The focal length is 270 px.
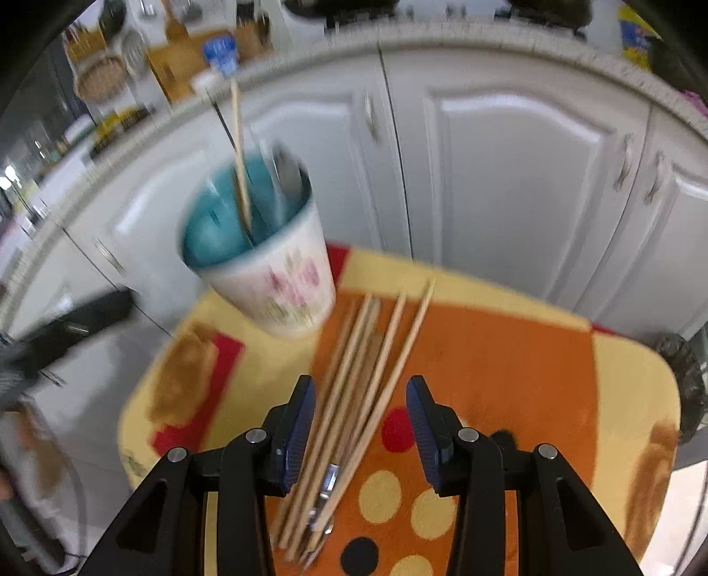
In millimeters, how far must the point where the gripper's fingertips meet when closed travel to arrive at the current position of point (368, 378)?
88

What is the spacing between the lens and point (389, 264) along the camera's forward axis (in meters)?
0.288

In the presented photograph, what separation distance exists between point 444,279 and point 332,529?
9.58 inches

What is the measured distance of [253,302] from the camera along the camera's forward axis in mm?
200

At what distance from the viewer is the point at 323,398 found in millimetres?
216

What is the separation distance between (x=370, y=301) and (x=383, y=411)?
0.347 feet

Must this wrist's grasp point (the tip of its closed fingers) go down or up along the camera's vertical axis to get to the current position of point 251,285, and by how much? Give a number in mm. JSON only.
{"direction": "up", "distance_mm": 57}

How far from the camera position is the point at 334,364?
23.3 cm

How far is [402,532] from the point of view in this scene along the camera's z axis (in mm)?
145

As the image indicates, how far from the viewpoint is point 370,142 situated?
452 millimetres

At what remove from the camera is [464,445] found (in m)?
0.069

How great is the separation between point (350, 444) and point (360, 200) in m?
0.548

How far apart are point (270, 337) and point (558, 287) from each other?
61.0cm

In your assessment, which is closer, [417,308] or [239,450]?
[239,450]

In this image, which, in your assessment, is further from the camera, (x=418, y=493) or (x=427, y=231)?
(x=427, y=231)

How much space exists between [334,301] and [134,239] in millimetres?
519

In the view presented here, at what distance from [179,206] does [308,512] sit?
66.5 centimetres

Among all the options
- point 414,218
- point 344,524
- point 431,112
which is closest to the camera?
point 344,524

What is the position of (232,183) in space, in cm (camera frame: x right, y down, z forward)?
(-11.9, -12.5, 22.0)

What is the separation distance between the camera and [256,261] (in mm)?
167

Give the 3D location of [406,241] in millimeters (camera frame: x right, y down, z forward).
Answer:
(122, -178, 646)

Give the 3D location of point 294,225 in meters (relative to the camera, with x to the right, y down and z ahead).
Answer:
(-0.041, -0.059, 0.172)

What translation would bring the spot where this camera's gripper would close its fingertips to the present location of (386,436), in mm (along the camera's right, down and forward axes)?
(22, 56, 61)

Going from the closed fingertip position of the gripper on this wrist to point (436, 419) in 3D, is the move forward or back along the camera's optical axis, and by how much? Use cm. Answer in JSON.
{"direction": "back", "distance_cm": 4.5}

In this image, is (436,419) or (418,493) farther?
(418,493)

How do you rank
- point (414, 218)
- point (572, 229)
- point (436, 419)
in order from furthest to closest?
point (414, 218), point (572, 229), point (436, 419)

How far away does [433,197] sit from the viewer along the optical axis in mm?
500
